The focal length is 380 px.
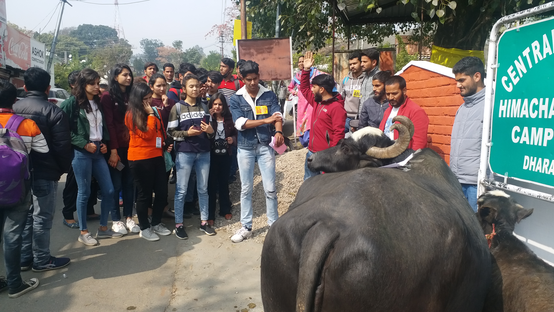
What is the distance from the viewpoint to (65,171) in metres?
4.36

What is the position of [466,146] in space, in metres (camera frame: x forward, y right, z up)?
(3.63, 1.81, 0.09)

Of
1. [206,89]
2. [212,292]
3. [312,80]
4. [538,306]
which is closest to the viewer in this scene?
[538,306]

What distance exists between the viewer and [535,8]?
2391 mm

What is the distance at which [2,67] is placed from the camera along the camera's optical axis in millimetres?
15133

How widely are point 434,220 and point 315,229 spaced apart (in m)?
0.61

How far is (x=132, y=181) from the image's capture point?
5484 mm

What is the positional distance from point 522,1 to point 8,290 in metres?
7.22

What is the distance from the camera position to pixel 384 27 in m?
12.4

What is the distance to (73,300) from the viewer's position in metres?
3.74

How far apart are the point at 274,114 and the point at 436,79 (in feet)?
8.22

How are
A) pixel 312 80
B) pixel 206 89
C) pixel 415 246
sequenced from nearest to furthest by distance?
pixel 415 246 → pixel 312 80 → pixel 206 89

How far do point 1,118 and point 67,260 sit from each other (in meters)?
1.75

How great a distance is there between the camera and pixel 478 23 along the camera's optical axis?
686cm

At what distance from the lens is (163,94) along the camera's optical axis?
601cm

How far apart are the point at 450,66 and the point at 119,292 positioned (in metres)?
6.10

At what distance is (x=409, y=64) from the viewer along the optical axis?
622 centimetres

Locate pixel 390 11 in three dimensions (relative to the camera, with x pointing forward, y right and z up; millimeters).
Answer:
(9578, 2863, 3636)

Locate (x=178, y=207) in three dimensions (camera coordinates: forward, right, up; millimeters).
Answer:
(5301, -1372, -715)

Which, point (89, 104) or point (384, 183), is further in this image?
point (89, 104)

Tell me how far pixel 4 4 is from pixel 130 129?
58.2ft

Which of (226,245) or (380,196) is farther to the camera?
(226,245)

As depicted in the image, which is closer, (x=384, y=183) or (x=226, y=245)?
(x=384, y=183)
